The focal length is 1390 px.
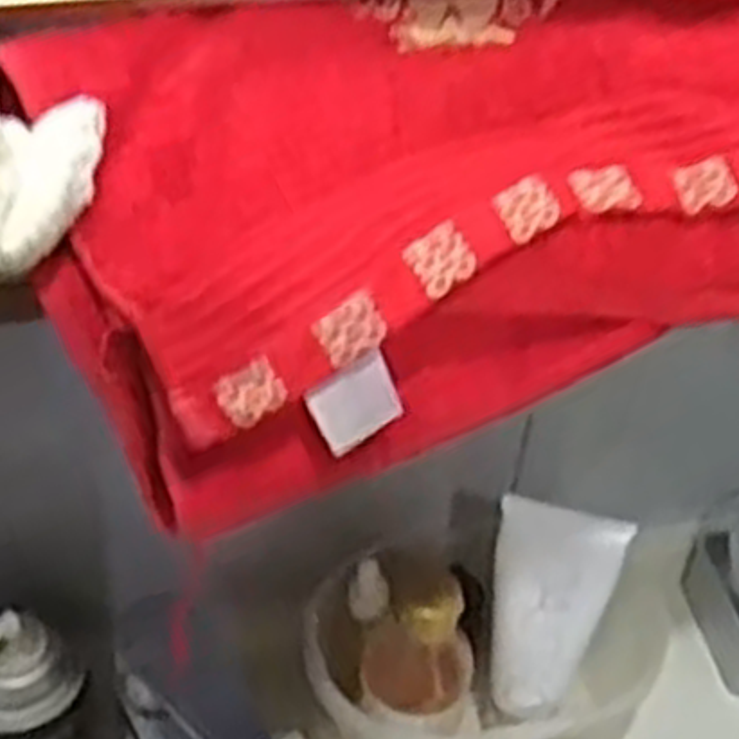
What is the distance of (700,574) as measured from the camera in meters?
0.813

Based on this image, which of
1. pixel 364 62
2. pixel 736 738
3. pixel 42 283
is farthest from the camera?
pixel 736 738

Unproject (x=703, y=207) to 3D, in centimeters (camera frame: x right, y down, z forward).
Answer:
(11.5, -5.5, 47.0)

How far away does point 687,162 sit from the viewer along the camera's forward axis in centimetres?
48.4

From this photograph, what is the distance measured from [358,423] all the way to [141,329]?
0.259 feet

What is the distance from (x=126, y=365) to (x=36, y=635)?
25.8cm

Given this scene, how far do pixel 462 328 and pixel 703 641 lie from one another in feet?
1.356

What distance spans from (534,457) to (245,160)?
1.278 ft

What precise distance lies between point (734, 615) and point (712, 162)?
399 millimetres

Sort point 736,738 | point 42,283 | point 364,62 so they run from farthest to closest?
point 736,738
point 364,62
point 42,283

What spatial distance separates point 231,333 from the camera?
16.85 inches

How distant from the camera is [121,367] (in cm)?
43.2

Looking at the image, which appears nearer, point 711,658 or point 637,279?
point 637,279

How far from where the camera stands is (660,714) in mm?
769

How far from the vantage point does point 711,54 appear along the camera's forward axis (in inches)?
19.66

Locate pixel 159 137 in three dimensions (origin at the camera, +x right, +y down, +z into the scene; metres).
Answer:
(-0.067, -0.074, 0.438)

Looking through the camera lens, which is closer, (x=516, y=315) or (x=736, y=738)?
(x=516, y=315)

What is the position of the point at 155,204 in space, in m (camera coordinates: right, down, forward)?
(-0.066, -0.051, 0.431)

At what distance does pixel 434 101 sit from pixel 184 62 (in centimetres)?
8.6

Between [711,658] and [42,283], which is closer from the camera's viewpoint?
[42,283]

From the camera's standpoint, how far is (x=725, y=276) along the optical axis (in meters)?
0.475

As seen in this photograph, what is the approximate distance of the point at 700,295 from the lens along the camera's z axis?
474 mm

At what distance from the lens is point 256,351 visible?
0.432 meters
